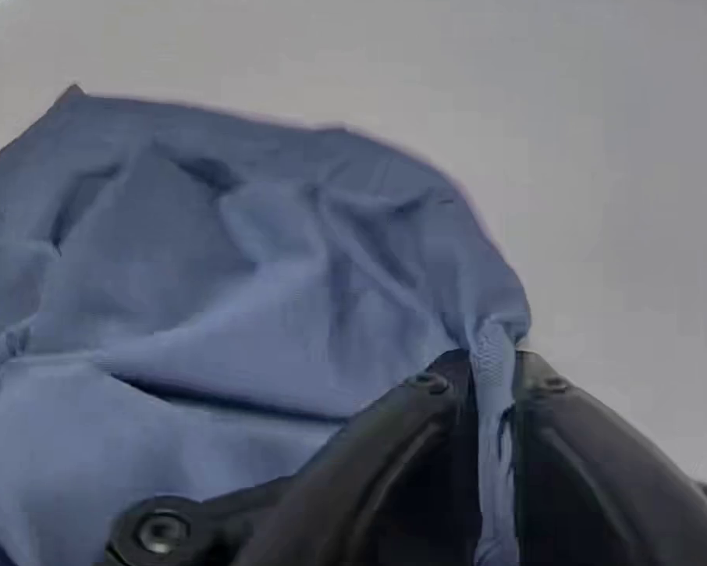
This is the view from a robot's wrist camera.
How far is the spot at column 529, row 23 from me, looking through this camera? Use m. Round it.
It's about 0.24m away.
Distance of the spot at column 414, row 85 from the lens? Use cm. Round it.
Approximately 22cm.
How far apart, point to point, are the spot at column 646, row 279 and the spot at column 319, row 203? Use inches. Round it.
It comes to 5in.
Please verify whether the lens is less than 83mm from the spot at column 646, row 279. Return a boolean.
False
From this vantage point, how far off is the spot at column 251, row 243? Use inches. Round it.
Approximately 7in.
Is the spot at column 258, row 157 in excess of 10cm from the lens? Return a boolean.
True
